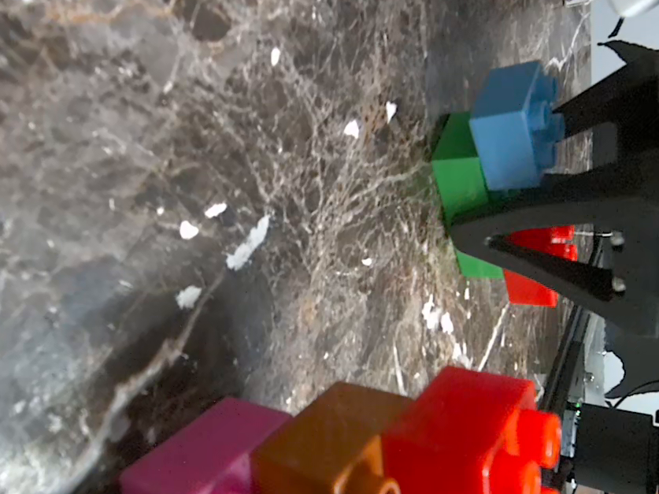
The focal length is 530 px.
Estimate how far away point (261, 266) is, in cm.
13.2
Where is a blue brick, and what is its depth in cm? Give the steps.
Pixel: (516, 121)
Edges: (508, 67), (526, 187)
Apparent size = sqrt((526 - 508)^2 + (187 - 67)^2) = 121 px
True size: about 4.5 cm
Distance from the camera = focal length * true size / apparent size = 530 * 4.5 / 121 = 19.7 cm
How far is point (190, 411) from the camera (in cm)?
11.5
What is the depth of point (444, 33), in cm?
22.0
